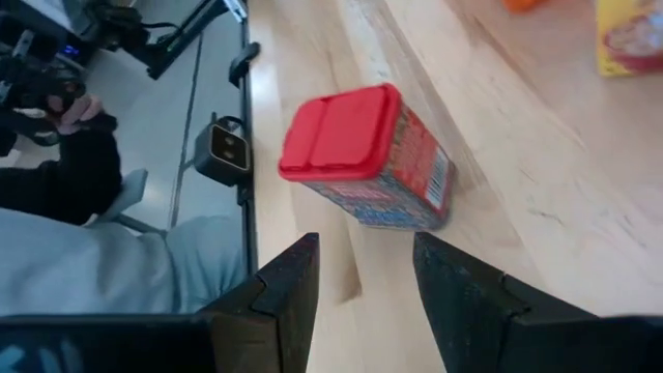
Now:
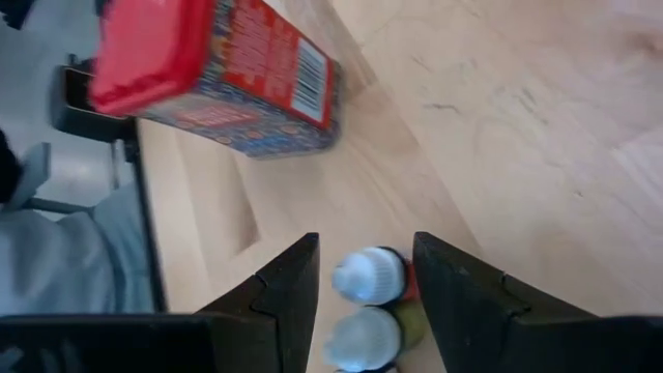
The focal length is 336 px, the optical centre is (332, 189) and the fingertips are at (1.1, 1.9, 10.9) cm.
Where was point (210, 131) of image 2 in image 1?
[343, 199]
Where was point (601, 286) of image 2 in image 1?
out of view
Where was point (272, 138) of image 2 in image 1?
[393, 214]
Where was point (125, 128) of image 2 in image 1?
[246, 177]
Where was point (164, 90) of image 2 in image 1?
[348, 175]
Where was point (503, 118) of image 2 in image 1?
[604, 236]
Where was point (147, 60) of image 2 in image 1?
[345, 154]
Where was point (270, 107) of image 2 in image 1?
[413, 195]
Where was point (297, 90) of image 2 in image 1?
[430, 185]
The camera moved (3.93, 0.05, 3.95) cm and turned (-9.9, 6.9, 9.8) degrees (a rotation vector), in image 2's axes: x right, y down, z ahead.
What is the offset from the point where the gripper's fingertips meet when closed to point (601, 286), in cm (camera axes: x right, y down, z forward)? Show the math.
In image 1: out of view, so can't triangulate
Depth by eye ~ 9.8 cm
Right of the camera = (x - centre x) * depth / focal length = (601 - 332) * 9.8 / 336 = 7.8 cm
Down from the camera = (y - centre y) * depth / focal length = (286 - 189) * 9.8 / 336 = 2.8 cm
From the fingertips = (right, down, depth) - fingertips = (7.8, 2.8, 9.8) - (1.1, 1.9, 10.9) = (6.7, 0.9, -1.1) cm
Between the fingers? no
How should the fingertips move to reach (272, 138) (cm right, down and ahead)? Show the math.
In image 1: (393, 214)
Lens distortion: small
Without the rotation = (393, 214) rotated by (9.9, -6.9, -9.8) degrees = (351, 149)
Parallax in x = 351 - 272 = 79 px
Pixels from centre = 351 - 332 = 19 px
Depth = (focal length * move right - pixels from centre * move ahead) / parallax = (336 * 3.93 - 19 * 3.95) / 79 = (1320.48 - 75.05) / 79 = 1245.43 / 79 = 15.8 cm
Right of the camera = (x - centre x) * depth / focal length = (272 - 332) * 15.8 / 336 = -2.8 cm
Down from the camera = (y - centre y) * depth / focal length = (138 - 189) * 15.8 / 336 = -2.4 cm
From the fingertips = (right, down, depth) - fingertips = (-2.8, -2.4, 15.8) - (1.1, 1.9, 10.9) = (-3.9, -4.3, 4.9) cm
Between the fingers? no
